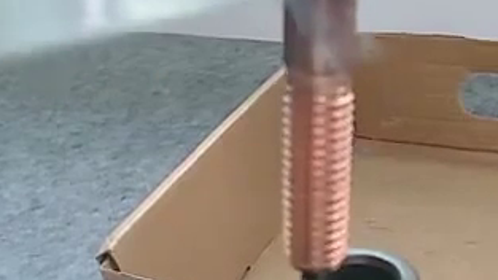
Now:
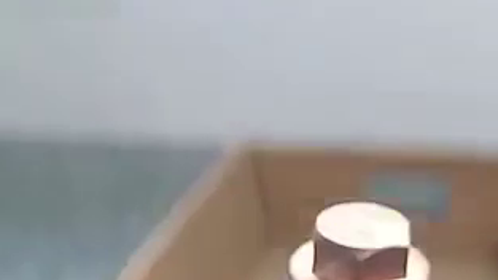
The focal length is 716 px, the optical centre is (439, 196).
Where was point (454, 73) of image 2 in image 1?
out of view
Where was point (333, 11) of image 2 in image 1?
out of view
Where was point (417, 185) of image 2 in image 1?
out of view
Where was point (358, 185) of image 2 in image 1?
[458, 78]
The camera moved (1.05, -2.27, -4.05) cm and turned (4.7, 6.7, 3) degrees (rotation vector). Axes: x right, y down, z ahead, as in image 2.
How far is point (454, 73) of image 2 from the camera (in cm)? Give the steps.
In image 1: out of view, so can't triangulate
Depth ≈ 49.4 cm
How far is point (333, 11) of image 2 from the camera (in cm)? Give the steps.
In image 1: out of view, so can't triangulate
Depth ≈ 48.8 cm
